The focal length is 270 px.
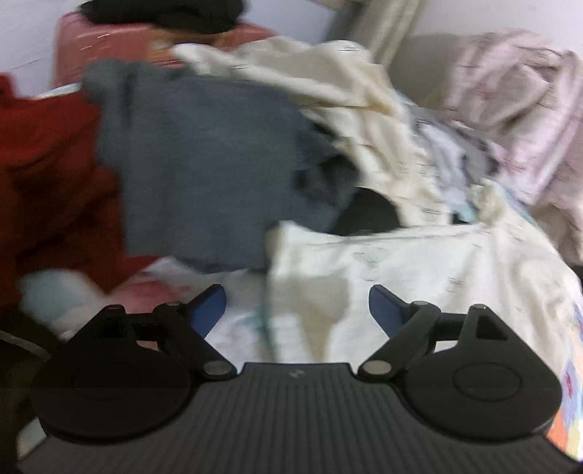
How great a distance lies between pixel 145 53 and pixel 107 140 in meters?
0.263

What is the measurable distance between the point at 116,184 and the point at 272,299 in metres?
0.123

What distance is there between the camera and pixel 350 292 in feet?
0.575

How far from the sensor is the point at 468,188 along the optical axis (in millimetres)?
405

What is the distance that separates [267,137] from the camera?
17.8 centimetres

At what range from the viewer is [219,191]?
5.80 inches

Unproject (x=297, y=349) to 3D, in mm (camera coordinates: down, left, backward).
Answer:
(67, -1, -138)

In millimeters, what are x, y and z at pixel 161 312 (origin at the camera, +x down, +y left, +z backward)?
(31, 47, -85)

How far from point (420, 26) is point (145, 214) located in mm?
1411

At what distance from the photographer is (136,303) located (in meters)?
0.126

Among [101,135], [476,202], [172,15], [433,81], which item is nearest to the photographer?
[101,135]

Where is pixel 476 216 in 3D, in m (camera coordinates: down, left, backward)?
(-0.016, -0.290, -0.369)

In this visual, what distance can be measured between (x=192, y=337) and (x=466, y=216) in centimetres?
40.1

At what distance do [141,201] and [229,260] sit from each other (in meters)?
0.058

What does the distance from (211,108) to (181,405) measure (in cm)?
17.5

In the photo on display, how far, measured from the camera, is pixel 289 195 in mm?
183

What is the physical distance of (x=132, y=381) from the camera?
5.0 cm

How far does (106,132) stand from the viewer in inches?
5.77

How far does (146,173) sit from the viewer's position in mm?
134

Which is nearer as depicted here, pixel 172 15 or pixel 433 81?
pixel 172 15

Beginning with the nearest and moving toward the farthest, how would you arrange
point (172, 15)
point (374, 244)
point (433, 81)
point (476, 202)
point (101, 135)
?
point (101, 135) → point (374, 244) → point (172, 15) → point (476, 202) → point (433, 81)

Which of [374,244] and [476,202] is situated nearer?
[374,244]

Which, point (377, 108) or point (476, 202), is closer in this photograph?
point (377, 108)
